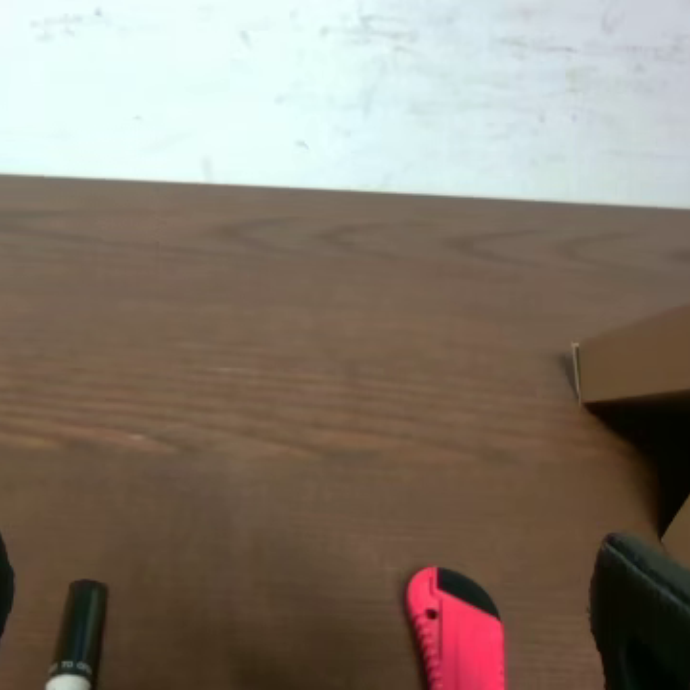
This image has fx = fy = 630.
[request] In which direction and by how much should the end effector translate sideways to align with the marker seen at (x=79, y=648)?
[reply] Maybe 3.1 inches to the left.
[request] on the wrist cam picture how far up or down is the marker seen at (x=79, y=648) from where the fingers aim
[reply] 5.0 inches down in the tool frame.
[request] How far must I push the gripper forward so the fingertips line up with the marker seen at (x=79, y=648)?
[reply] Roughly 3.3 inches.
